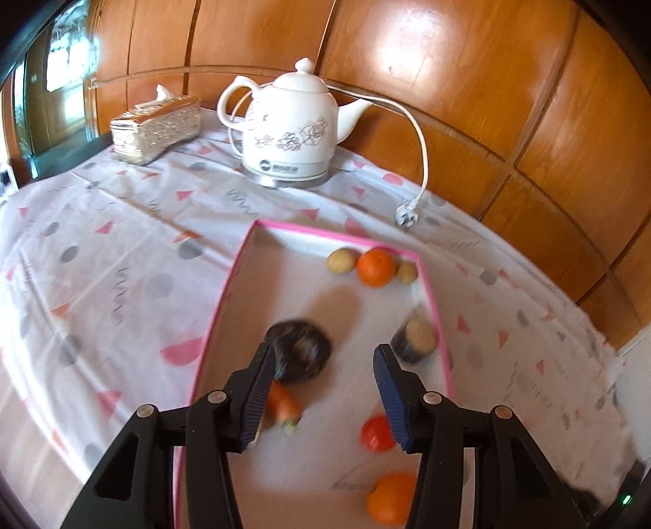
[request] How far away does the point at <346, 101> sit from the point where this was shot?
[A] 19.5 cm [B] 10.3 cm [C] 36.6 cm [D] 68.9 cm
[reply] [C] 36.6 cm
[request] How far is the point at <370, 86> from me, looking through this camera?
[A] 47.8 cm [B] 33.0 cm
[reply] [B] 33.0 cm
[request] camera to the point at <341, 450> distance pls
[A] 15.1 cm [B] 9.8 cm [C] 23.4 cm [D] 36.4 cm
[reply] [A] 15.1 cm
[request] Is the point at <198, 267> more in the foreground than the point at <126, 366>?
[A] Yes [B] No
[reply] [B] No
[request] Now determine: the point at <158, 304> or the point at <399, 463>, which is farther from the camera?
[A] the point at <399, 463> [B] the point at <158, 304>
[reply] [B] the point at <158, 304>
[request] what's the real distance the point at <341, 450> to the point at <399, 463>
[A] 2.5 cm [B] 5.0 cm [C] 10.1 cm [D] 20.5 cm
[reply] [B] 5.0 cm
